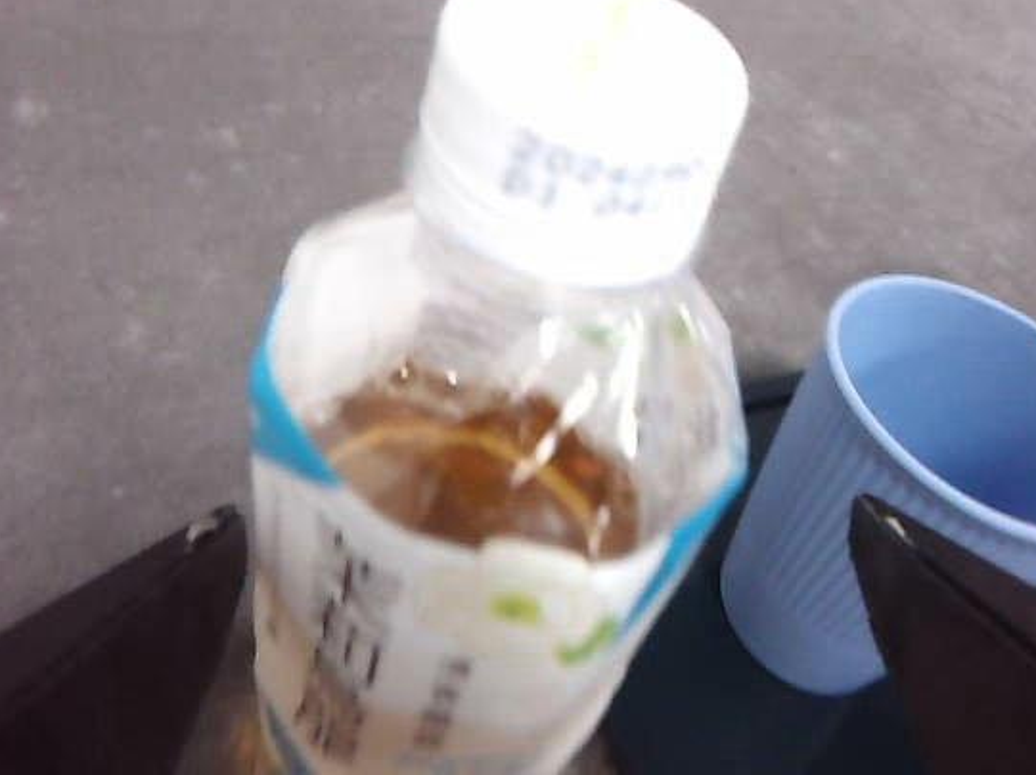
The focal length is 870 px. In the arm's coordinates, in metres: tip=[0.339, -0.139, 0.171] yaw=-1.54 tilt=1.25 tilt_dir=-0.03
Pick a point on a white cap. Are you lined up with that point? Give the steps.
White cap: pixel (585, 115)
Going straight down, the gripper lands at: (557, 525)
Offset right in the image ≈ -0.010 m (measured in the arm's xy plane; from this camera angle, the point appears right of the landing spot)
Offset up in the image ≈ -0.009 m (measured in the arm's xy plane; from this camera angle, the point appears above the landing spot)
Image right, in the arm's axes = (cos(yaw), sin(yaw)) = (cos(-1.54), sin(-1.54)) = (0.031, -1.000)
Image up, in the arm's axes = (-sin(yaw), cos(yaw)) = (1.000, 0.031)
Move = offset right × image right + offset up × image up = -0.010 × (0.031, -1.000) + (-0.009) × (1.000, 0.031) = (-0.009, 0.010) m
Target = tip + move = (0.339, -0.139) + (-0.009, 0.010) = (0.330, -0.129) m
Distance to move = √((-0.009)² + 0.010²) = 0.013 m
Lined up (within 0.02 m)? 0.013 < 0.02, so yes
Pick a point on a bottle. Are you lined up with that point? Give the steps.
Bottle: pixel (500, 488)
Going straight down, the gripper lands at: (557, 525)
Offset right in the image ≈ -0.012 m
Offset up in the image ≈ -0.018 m (measured in the arm's xy plane; from this camera angle, the point appears above the landing spot)
Image right, in the arm's axes = (cos(yaw), sin(yaw)) = (cos(-1.54), sin(-1.54)) = (0.031, -1.000)
Image up, in the arm's axes = (-sin(yaw), cos(yaw)) = (1.000, 0.031)
Move = offset right × image right + offset up × image up = -0.012 × (0.031, -1.000) + (-0.018) × (1.000, 0.031) = (-0.018, 0.011) m
Target = tip + move = (0.339, -0.139) + (-0.018, 0.011) = (0.321, -0.128) m
Distance to move = √((-0.018)² + 0.011²) = 0.021 m
Lined up (within 0.02 m)? 0.021 ≥ 0.02, so no
